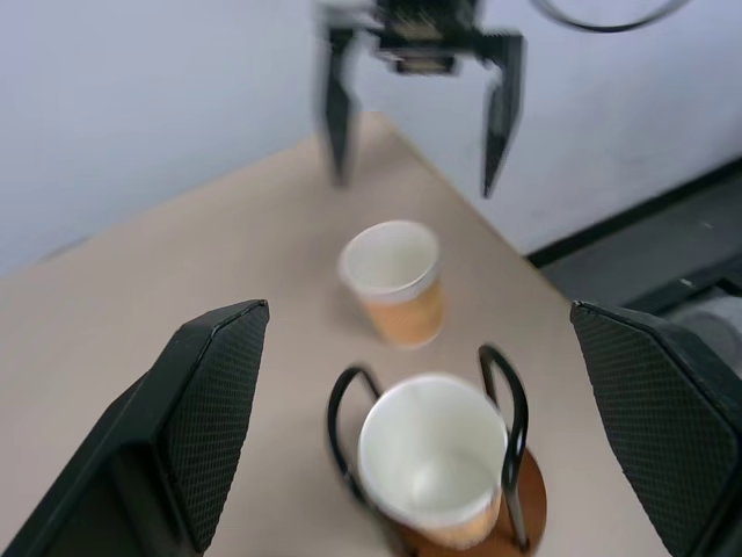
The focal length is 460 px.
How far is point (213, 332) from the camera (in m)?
0.076
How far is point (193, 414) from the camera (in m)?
0.066
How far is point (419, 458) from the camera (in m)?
0.269
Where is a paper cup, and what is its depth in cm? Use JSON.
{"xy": [387, 266], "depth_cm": 33.6}
